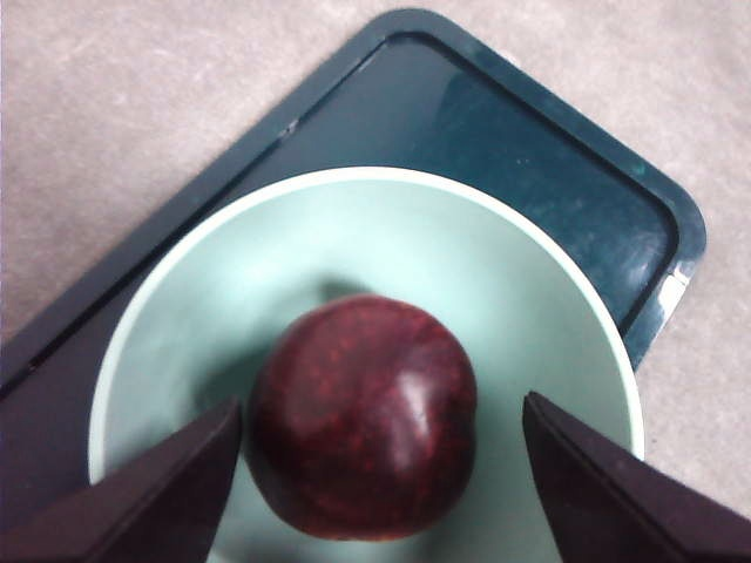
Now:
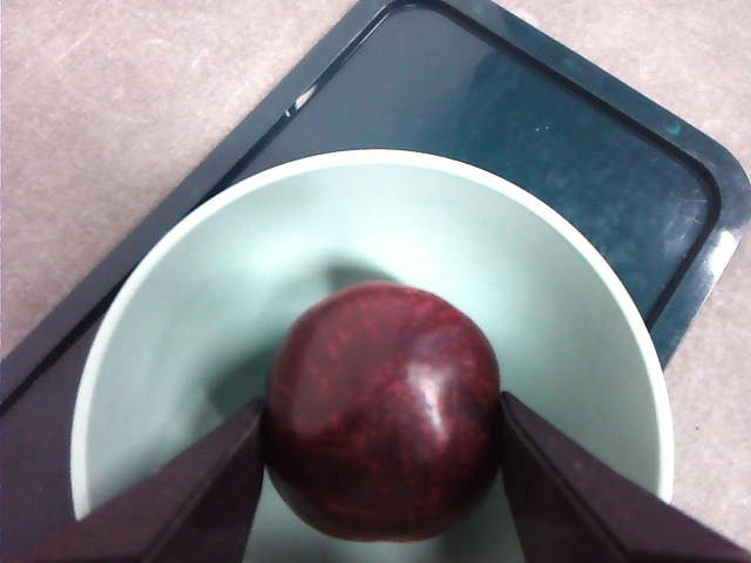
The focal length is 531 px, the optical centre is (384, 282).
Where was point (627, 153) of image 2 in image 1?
[597, 188]
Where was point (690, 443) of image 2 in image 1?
[648, 455]
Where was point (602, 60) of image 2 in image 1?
[577, 102]
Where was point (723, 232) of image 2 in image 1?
[680, 264]
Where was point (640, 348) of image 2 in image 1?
[616, 361]
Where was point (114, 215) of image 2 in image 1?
[112, 217]
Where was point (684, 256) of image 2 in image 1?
[646, 284]
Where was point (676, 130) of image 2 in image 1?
[641, 170]
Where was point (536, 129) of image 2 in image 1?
[518, 161]
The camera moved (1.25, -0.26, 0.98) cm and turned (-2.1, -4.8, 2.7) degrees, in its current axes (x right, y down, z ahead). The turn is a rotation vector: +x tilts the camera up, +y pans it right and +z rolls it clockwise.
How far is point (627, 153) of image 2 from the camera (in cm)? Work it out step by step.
In image 1: (597, 188)
Lens distortion: small
Corrected for the turn = (597, 188) rotated by (2.1, 4.8, -2.7) degrees = (647, 152)
Disparity in x = 647 − 627 = 20 px
Pixels from centre = 647 − 384 = 263 px
Depth = (focal length × move right − pixels from centre × move ahead) ÷ disparity = (531 × 1.25 − 263 × 0.98) ÷ 20 = (663.75 − 257.74) ÷ 20 = 406.01 ÷ 20 = 20.3 cm
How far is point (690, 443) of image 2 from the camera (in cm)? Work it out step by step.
In image 1: (648, 455)
Lens distortion: small
Corrected for the turn = (648, 455) rotated by (2.1, 4.8, -2.7) degrees = (711, 427)
Disparity in x = 711 − 690 = 21 px
Pixels from centre = 711 − 384 = 327 px
Depth = (focal length × move right − pixels from centre × move ahead) ÷ disparity = (531 × 1.25 − 327 × 0.98) ÷ 21 = (663.75 − 320.46) ÷ 21 = 343.29 ÷ 21 = 16.3 cm
